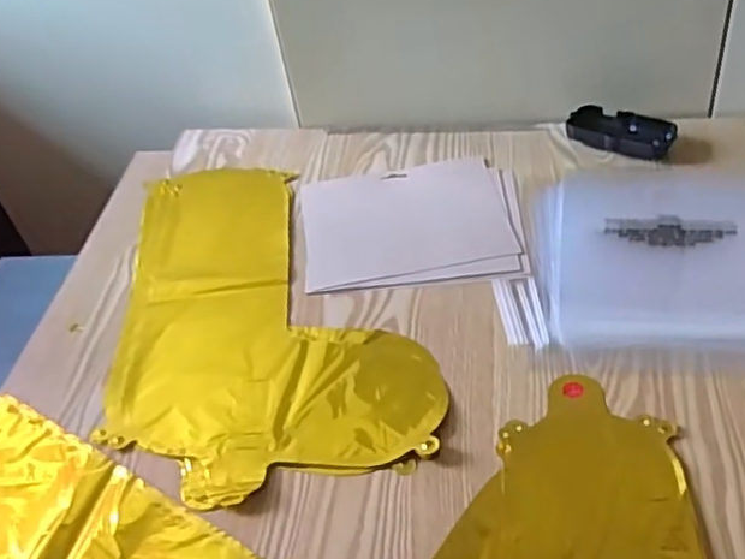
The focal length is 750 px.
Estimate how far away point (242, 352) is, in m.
0.647
